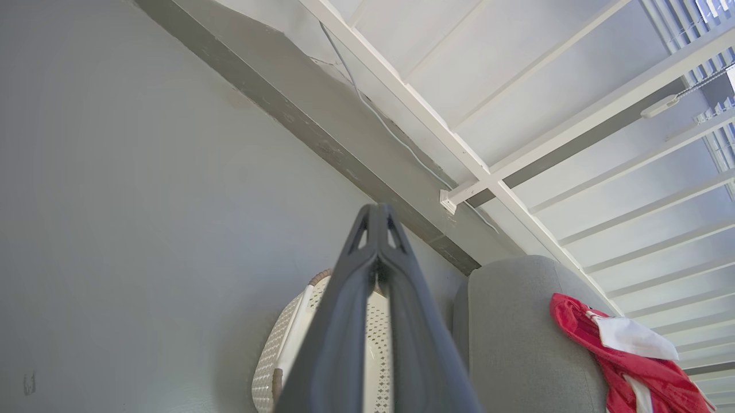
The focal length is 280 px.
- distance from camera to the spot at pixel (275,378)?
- 32 centimetres.
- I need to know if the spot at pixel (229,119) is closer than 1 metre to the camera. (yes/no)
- Yes.
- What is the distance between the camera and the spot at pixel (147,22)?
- 61 centimetres.
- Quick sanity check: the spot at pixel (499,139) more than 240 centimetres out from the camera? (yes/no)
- No.
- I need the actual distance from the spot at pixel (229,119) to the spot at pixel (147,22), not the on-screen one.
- 29 centimetres.
